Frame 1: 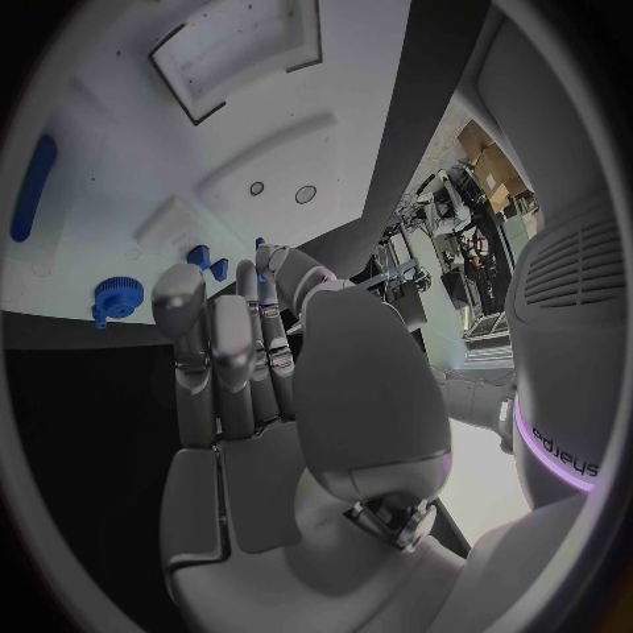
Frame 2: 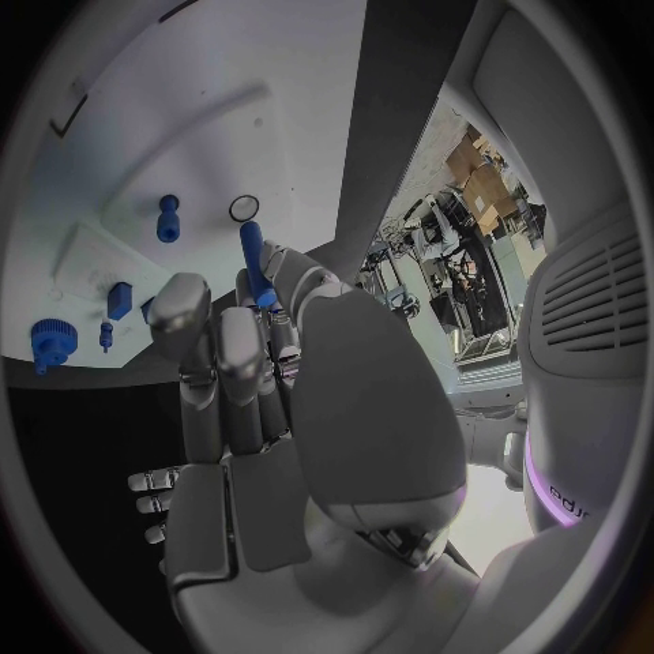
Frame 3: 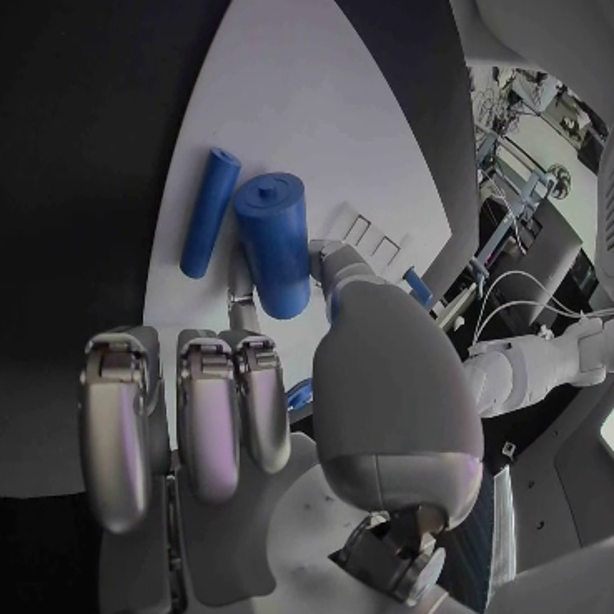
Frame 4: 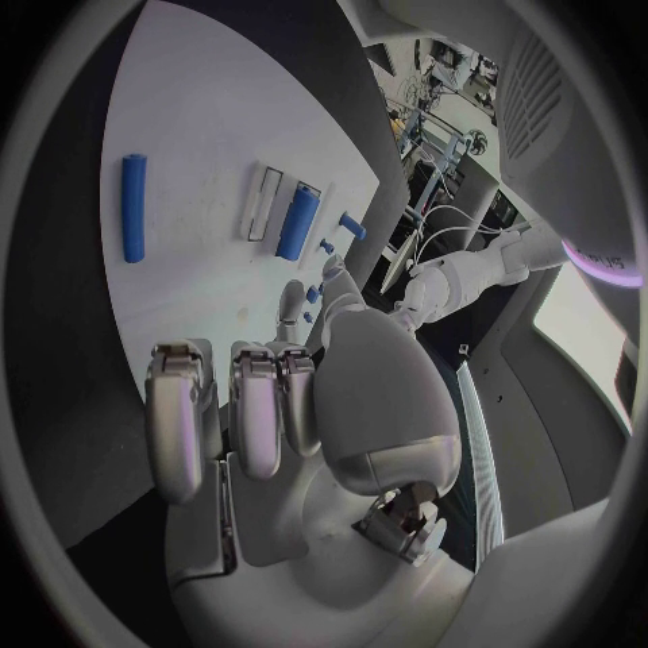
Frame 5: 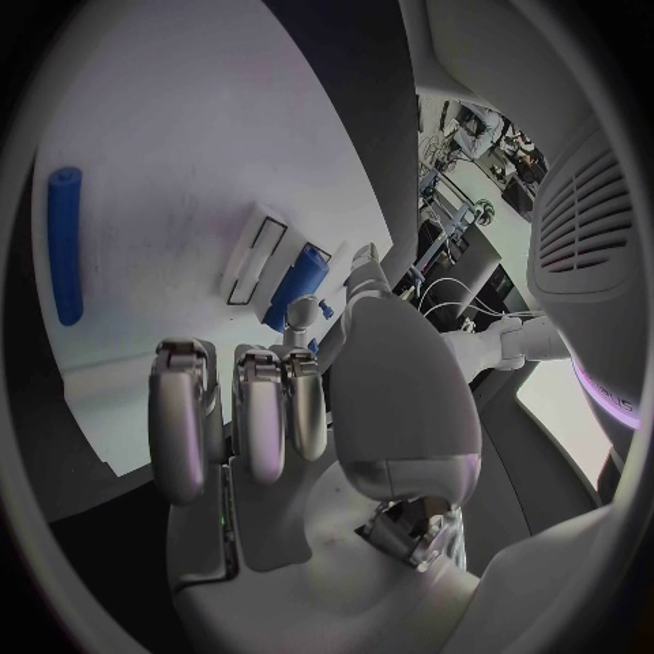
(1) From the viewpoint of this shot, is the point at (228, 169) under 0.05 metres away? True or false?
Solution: False
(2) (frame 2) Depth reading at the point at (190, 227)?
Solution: 0.100 metres
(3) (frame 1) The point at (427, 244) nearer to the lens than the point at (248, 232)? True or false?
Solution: False
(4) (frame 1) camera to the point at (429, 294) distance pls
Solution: 2.844 metres
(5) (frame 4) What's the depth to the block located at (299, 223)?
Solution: 0.164 metres
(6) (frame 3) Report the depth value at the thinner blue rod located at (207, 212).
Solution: 0.084 metres
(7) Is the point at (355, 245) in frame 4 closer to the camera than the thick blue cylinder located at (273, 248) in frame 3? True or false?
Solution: False
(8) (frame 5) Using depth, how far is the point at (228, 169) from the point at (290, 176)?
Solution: 0.040 metres
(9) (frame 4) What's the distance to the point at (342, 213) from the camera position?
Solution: 0.265 metres
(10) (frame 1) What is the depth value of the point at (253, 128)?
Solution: 0.087 metres
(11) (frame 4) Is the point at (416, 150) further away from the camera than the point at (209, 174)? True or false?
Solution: True
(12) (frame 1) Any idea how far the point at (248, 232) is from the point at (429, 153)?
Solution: 2.125 metres
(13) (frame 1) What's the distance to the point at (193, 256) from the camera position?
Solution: 0.151 metres
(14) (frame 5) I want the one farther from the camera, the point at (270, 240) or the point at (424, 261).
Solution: The point at (424, 261)
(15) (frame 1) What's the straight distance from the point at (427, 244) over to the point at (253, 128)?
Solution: 3.458 metres
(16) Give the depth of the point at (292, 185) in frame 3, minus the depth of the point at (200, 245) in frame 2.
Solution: -0.025 metres
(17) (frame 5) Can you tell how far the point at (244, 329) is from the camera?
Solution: 0.165 metres
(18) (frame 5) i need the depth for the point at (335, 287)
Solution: 0.242 metres
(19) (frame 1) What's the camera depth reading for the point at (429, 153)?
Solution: 1.298 metres
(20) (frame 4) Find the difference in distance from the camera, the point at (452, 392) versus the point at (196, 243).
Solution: 2.008 metres
